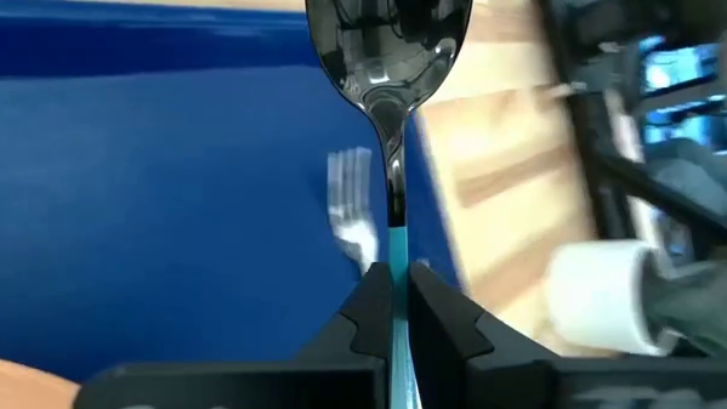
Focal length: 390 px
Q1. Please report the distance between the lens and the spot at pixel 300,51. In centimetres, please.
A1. 22.8 centimetres

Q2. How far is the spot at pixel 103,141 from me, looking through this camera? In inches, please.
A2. 6.7 inches

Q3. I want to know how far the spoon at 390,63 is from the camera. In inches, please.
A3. 3.8 inches

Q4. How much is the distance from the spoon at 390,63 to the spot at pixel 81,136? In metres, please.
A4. 0.142 metres

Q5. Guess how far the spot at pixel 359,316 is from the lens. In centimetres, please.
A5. 7.3 centimetres

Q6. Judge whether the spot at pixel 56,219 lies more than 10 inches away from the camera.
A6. no

